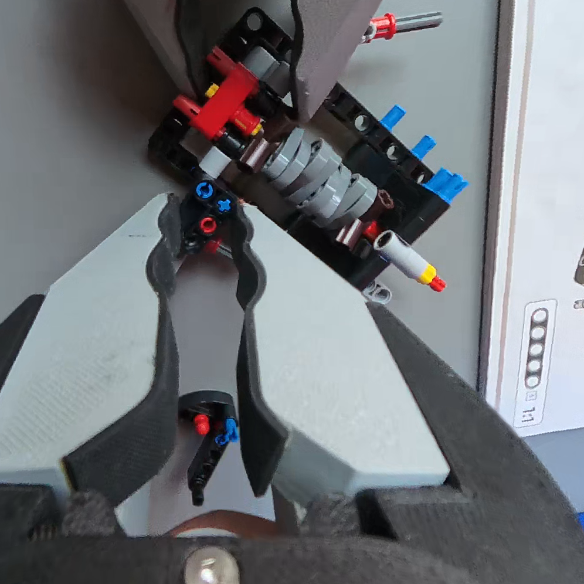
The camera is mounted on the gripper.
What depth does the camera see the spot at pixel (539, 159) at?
192 mm
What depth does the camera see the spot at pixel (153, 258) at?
103 mm
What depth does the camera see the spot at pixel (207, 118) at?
134 mm
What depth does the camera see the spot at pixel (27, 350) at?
76 mm
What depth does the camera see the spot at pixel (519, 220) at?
200 mm
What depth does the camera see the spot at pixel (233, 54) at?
143 mm
